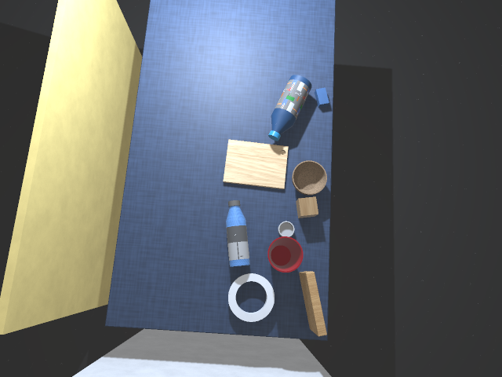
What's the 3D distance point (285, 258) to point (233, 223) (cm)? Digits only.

16.3

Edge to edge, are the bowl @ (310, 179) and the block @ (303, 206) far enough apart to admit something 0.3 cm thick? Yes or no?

yes

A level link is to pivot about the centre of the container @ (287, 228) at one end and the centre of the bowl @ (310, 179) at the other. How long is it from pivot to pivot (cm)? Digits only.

14.0

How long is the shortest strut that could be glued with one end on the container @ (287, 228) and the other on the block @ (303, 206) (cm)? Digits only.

2.4

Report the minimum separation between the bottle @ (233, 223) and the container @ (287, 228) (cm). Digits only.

8.1

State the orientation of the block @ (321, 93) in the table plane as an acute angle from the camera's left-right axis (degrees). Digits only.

78

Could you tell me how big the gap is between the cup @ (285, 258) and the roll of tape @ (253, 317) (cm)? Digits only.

3.7

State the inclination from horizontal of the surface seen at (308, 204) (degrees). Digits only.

0

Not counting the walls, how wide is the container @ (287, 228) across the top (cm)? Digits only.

3.6

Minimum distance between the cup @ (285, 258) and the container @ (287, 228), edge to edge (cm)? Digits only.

1.6

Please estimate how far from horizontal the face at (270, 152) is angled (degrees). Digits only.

0

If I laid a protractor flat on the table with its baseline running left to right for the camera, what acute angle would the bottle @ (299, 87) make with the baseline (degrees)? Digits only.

64

